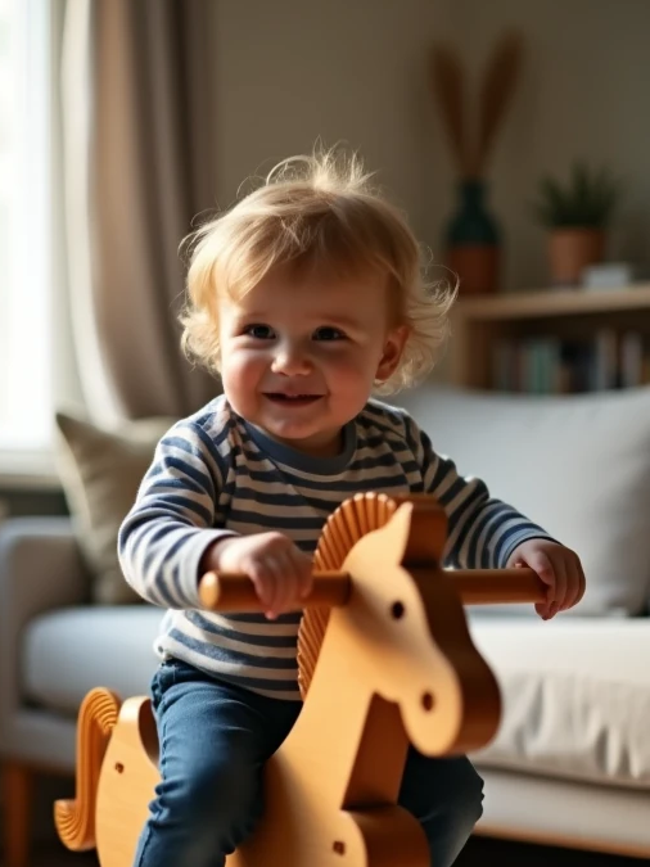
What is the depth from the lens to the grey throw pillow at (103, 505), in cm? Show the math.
Edge pixels: (127, 422), (115, 604)
Real span parallel to the image plane ≈ 33.7 cm
Span in pixels = √((127 − 115)² + (604 − 422)²) = 182 px
Focal length ≈ 1600 px
Distance = focal length × real span ÷ span in pixels = 1600 × 33.7 ÷ 182 = 296.3 cm
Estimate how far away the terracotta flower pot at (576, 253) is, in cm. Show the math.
Edge pixels: (547, 247), (604, 247)
Real span parallel to the image plane ≈ 12.7 cm
Span in pixels = 604 − 547 = 57 px
Distance = focal length × real span ÷ span in pixels = 1600 × 12.7 ÷ 57 = 356.5 cm
